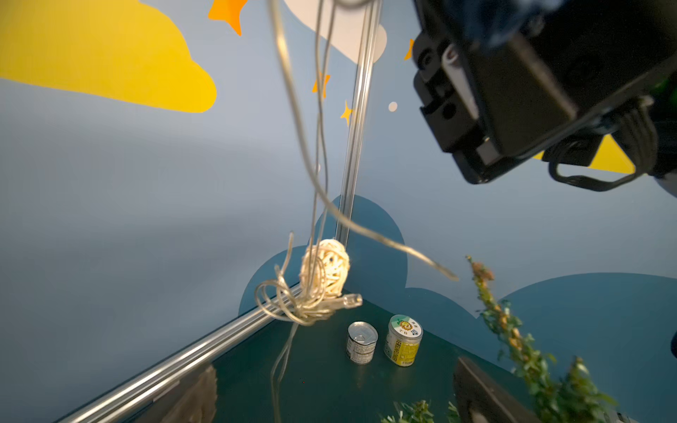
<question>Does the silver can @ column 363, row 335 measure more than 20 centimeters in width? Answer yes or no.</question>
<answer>no</answer>
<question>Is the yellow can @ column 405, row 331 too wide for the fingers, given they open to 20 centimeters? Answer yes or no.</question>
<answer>no</answer>
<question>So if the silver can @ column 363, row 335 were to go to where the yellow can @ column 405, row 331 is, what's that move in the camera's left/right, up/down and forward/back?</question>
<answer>10.2 centimeters to the right / 1.0 centimeters up / 0.1 centimeters forward</answer>
